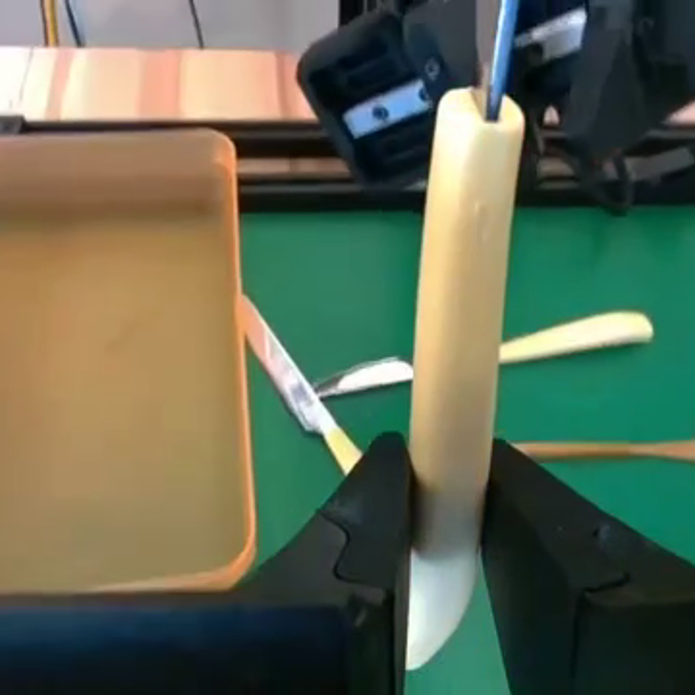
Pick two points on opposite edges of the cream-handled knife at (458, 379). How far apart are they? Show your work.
True size: about 1.1 cm
Endpoints: (416, 375), (497, 383)
Size in the image = sqrt((497 - 416)^2 + (383 - 375)^2) = 81 px
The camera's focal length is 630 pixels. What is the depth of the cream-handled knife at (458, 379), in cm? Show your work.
Distance = focal length * true size / size in the image = 630 * 1.1 / 81 = 8.6 cm
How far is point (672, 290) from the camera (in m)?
0.423
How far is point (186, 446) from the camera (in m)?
0.330
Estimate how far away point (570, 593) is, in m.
0.063
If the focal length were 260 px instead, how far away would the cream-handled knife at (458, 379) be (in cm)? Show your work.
Distance = focal length * true size / size in the image = 260 * 1.1 / 81 = 3.5 cm
